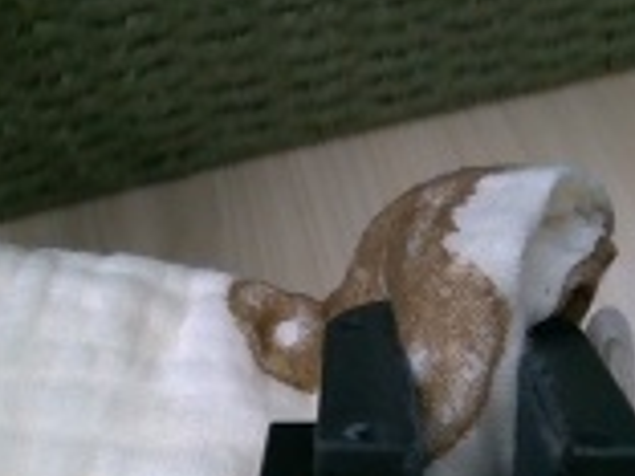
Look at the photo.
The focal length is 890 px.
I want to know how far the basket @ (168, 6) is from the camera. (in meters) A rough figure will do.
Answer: 0.26 meters
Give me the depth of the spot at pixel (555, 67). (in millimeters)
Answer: 311 millimeters
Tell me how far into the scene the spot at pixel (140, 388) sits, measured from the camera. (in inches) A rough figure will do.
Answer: 4 inches
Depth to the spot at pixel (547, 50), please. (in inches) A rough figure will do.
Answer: 12 inches
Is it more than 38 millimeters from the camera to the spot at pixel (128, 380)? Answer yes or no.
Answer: Yes
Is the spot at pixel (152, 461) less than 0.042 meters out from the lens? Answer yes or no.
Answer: No
